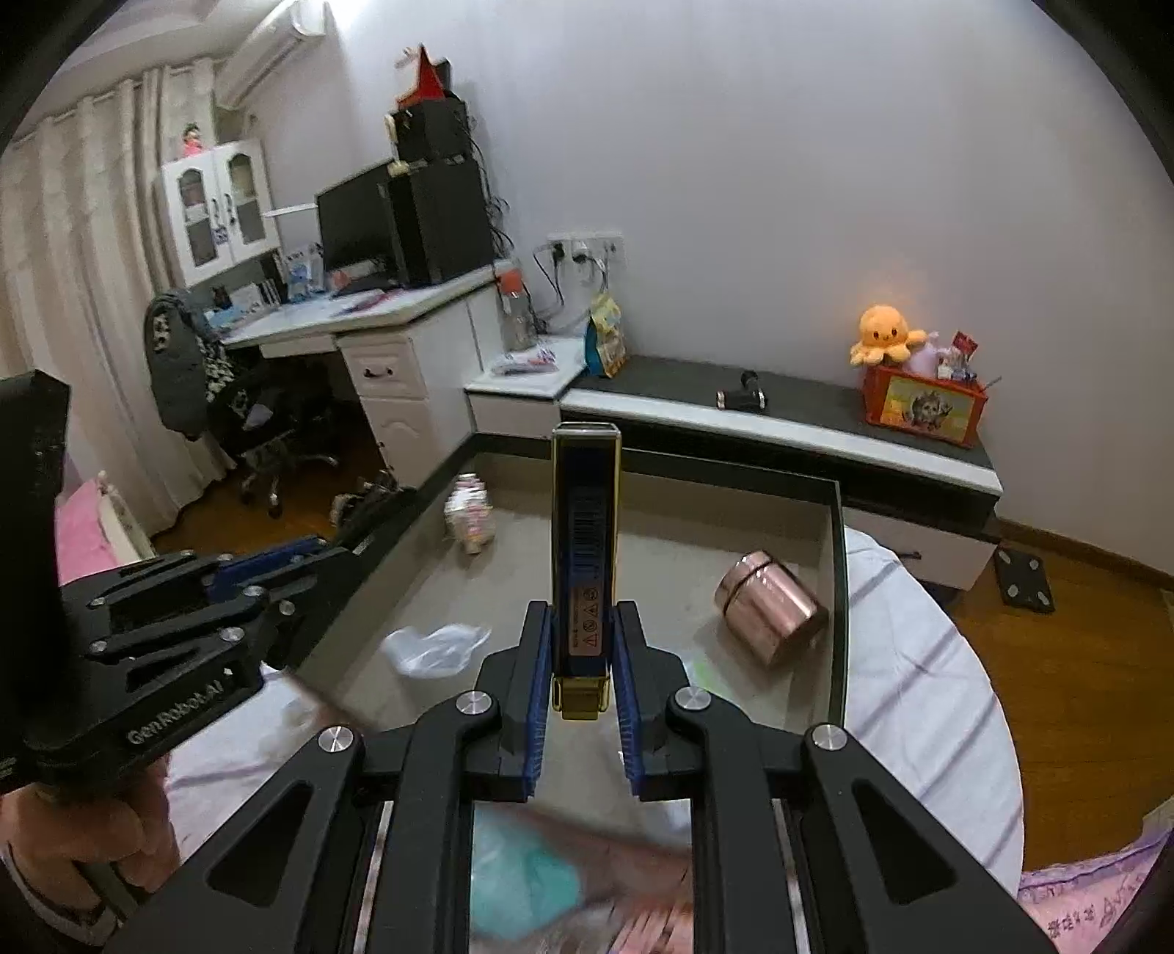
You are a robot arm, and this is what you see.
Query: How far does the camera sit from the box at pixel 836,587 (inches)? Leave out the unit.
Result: 8.5
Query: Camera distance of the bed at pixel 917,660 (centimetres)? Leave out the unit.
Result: 20.7
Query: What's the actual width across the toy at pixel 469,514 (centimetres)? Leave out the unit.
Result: 3.5
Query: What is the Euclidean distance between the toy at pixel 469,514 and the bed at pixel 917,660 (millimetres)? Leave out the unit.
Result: 312
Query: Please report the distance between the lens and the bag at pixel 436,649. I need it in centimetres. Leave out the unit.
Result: 21.6
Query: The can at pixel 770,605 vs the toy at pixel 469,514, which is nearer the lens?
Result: can
